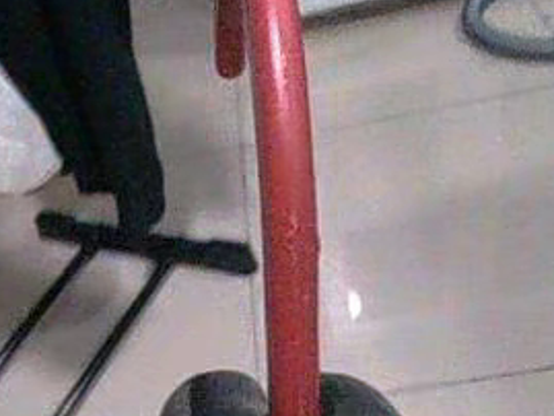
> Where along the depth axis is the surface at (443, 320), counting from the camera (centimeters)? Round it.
The depth is 101 cm.
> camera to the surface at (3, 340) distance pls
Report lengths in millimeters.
About 1094 mm from the camera.
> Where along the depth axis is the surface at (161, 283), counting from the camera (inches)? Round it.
I'd say 44 in.
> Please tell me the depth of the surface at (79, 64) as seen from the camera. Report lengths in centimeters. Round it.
The surface at (79, 64) sits about 92 cm away.
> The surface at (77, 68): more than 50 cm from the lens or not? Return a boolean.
True
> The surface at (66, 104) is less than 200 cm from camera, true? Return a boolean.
True
